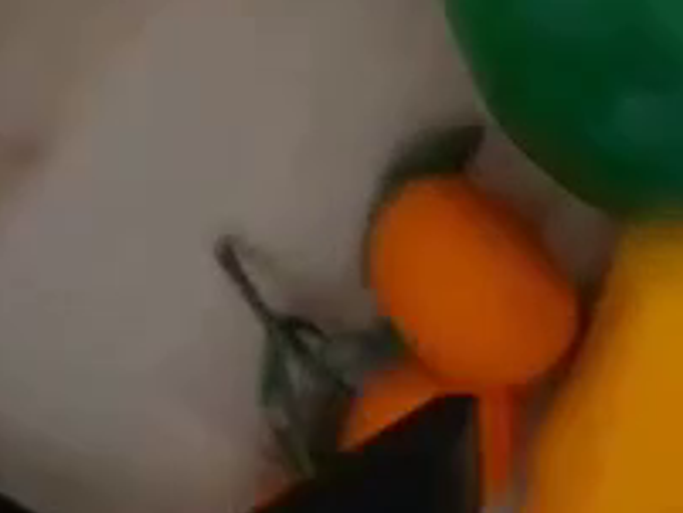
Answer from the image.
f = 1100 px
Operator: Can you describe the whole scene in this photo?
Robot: An oval orange object that looks like a small citrus fruit lies on a pale surface, with dark green leaves and a stem near it and more orange partly hidden below. A smooth green rounded object and a yellow one are cut off by the right side of the photo. A black shape pokes in from the bottom edge.
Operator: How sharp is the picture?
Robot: Blurry and soft
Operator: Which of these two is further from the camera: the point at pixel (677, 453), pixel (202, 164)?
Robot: Pixel (202, 164)
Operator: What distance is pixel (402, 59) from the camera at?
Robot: 0.247 metres
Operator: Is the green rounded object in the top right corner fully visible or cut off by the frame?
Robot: Cut off by the frame
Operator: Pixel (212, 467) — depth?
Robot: 0.283 metres
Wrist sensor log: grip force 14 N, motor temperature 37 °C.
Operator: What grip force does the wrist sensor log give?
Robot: The grip force is 14 N.
